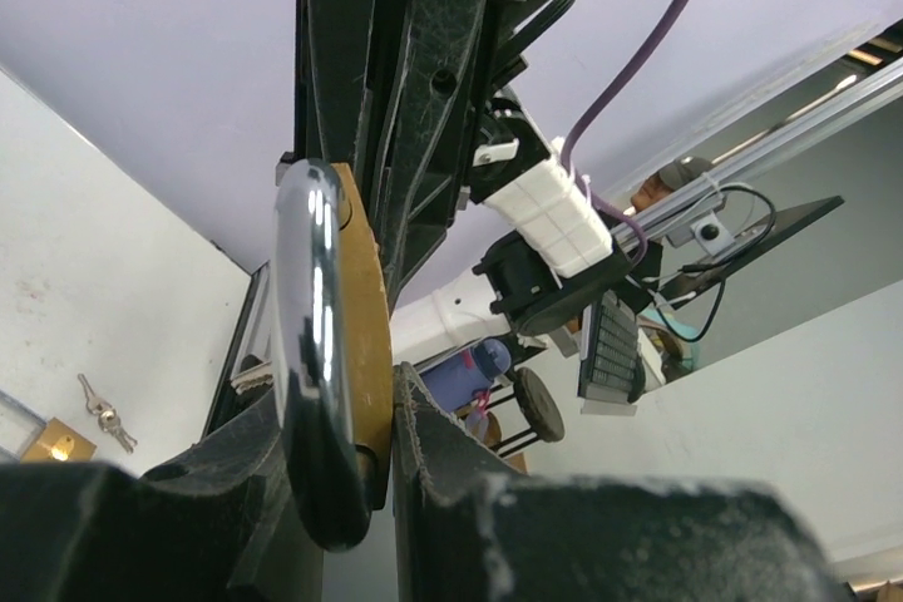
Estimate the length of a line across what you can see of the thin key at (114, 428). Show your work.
Actual size ≈ 4.8 cm
Endpoints: (102, 411), (131, 452)
Apparent size = √((131 − 102)² + (452 − 411)²) = 50 px
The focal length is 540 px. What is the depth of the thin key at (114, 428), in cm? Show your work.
Depth = focal length × actual size / apparent size = 540 × 4.8 / 50 = 51.8 cm
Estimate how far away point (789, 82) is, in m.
0.78
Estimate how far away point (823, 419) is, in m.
2.24
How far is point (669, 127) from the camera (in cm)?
81.2
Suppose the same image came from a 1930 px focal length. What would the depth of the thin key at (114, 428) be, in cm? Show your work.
Depth = focal length × actual size / apparent size = 1930 × 4.8 / 50 = 185.3 cm
